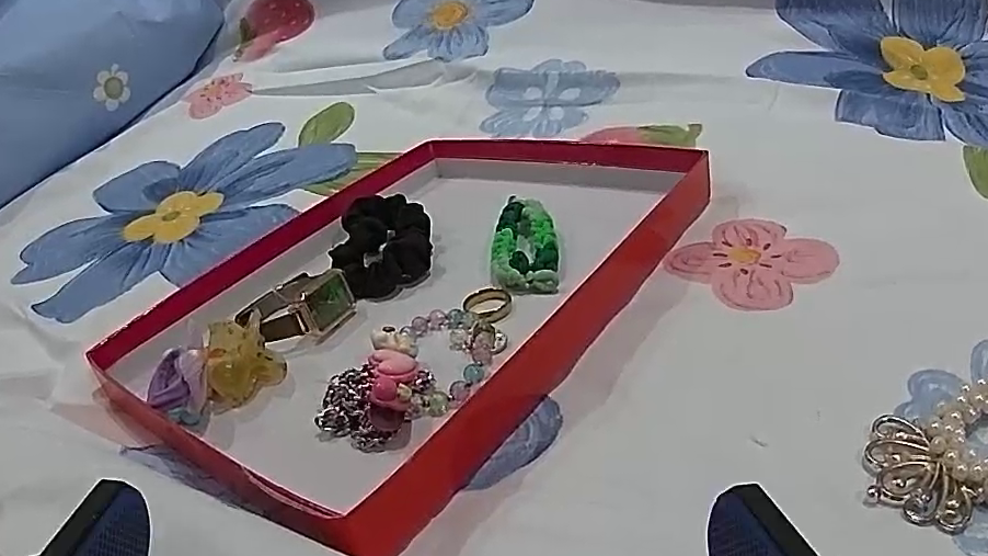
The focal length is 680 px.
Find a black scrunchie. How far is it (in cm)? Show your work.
Location: (388, 248)
Edge pixels: (335, 246), (431, 246)
Size in the image = 431 - 335 = 96 px
Actual size ≈ 5.4 cm
Distance = focal length * actual size / size in the image = 680 * 5.4 / 96 = 38.3 cm
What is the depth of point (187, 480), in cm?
24.1
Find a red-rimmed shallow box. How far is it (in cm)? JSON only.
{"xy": [619, 204], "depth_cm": 37.6}
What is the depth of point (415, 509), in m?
0.20
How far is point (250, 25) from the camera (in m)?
0.75
